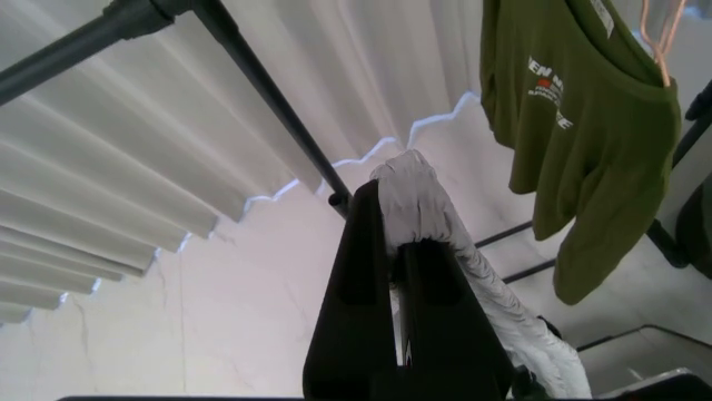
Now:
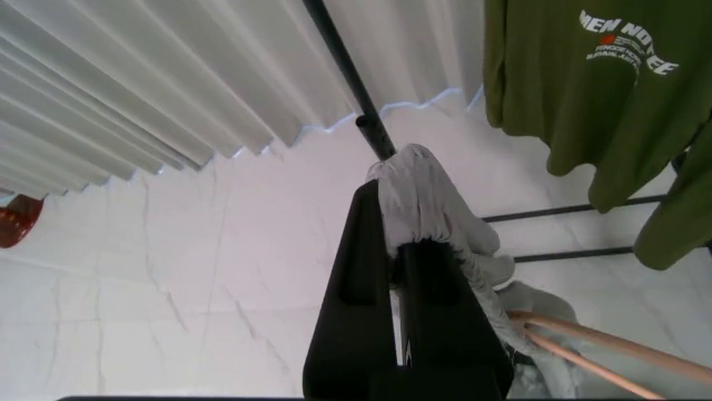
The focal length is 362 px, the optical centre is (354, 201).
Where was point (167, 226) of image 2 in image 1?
[116, 346]
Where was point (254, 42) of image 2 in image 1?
[185, 133]
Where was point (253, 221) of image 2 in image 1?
[216, 314]
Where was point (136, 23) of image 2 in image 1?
[51, 139]
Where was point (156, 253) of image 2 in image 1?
[107, 382]
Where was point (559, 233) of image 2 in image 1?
[521, 248]
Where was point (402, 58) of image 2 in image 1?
[334, 120]
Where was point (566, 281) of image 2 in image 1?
[542, 292]
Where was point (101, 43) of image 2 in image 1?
[10, 167]
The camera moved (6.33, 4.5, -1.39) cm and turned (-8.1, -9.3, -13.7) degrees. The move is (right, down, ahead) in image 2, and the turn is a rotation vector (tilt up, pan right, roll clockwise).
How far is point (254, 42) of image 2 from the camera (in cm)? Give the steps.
Match in image 1: (185, 133)
Lens distortion: small
Without the rotation = (185, 133) rotated by (8.1, 9.3, 13.7) degrees = (272, 53)
Parallax in x = 272 - 254 = 18 px
Pixels from centre = 272 - 354 = -82 px
Depth = (focal length · move right - pixels from centre · move ahead) / parallax = (362 · 6.33 - (-82) · (-1.39)) / 18 = (2291.46 - 113.98) / 18 = 2177.48 / 18 = 121.0 cm
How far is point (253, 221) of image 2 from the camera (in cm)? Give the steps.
Match in image 1: (216, 314)
Lens distortion: small
Without the rotation = (216, 314) rotated by (8.1, 9.3, 13.7) degrees = (267, 230)
Parallax in x = 267 - 253 = 14 px
Pixels from centre = 267 - 354 = -87 px
Depth = (focal length · move right - pixels from centre · move ahead) / parallax = (362 · 6.33 - (-87) · (-1.39)) / 14 = (2291.46 - 120.93) / 14 = 2170.53 / 14 = 155.0 cm
